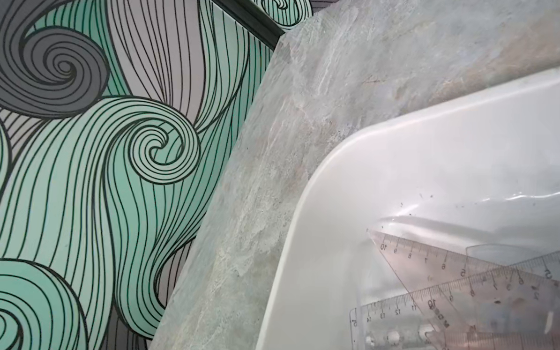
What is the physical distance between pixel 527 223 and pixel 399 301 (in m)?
0.074

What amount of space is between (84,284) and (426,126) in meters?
0.527

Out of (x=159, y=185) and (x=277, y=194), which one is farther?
(x=159, y=185)

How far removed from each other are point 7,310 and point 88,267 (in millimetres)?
92

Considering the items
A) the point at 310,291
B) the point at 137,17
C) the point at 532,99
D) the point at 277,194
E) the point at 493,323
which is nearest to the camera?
the point at 532,99

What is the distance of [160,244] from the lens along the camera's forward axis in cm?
54.4

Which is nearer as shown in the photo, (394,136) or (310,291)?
(394,136)

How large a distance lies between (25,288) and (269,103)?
39.2cm

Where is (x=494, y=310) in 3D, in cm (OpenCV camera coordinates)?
(9.4, 5.6, 12.1)

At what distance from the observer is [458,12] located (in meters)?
0.218

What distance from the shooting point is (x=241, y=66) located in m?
0.598

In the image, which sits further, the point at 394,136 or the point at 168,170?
the point at 168,170

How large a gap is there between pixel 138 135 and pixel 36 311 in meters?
0.259

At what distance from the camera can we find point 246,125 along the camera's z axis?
1.660ft

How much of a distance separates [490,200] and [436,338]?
68 mm

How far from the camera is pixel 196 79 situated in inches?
22.25

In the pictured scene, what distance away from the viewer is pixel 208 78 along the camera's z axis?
574mm

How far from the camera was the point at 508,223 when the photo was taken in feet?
0.418

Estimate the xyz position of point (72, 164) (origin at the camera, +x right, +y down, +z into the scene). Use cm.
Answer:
(-27.4, -1.0, 48.7)

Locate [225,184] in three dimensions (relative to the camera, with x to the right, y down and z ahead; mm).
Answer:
(-74, 15, 477)

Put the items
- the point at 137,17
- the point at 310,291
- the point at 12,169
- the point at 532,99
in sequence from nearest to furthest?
the point at 532,99
the point at 310,291
the point at 12,169
the point at 137,17

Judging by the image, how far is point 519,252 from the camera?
0.396 feet

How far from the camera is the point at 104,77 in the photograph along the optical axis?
1.654 feet
